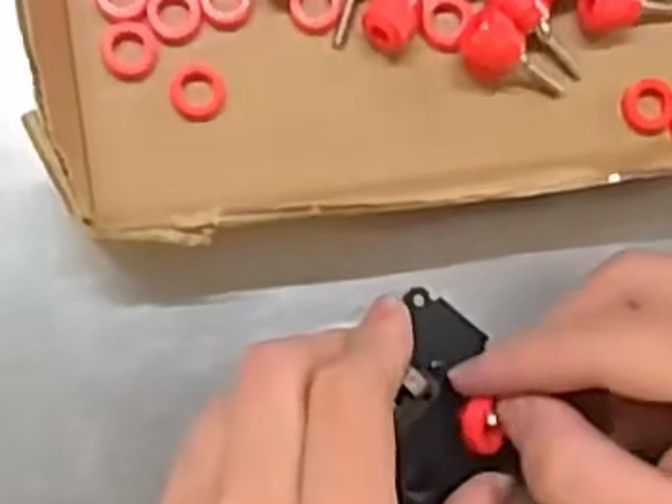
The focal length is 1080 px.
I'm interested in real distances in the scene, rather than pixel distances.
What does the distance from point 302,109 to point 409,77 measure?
0.03m

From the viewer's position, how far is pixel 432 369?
30.1cm

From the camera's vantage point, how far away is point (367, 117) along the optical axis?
321 mm

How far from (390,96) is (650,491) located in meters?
0.14

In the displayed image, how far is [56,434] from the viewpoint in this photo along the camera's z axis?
310 millimetres

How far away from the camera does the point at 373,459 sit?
0.808 feet

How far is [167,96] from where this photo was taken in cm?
31.3

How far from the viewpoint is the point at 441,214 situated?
0.34 metres

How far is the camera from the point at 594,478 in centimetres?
26.1

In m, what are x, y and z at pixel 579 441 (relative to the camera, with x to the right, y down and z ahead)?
(0.060, 0.047, 0.266)

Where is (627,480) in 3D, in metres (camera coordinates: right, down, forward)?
(0.070, 0.055, 0.259)

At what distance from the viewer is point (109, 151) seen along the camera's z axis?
0.31 metres

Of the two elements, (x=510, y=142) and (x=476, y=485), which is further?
(x=510, y=142)

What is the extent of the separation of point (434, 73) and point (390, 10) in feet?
0.09

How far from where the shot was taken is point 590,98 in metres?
0.33

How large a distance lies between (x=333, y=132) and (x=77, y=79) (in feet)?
0.25

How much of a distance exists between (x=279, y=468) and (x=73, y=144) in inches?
4.74

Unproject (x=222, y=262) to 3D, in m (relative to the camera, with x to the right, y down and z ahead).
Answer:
(-0.034, 0.003, 0.324)

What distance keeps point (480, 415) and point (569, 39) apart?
0.12 metres

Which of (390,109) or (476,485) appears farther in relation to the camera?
(390,109)
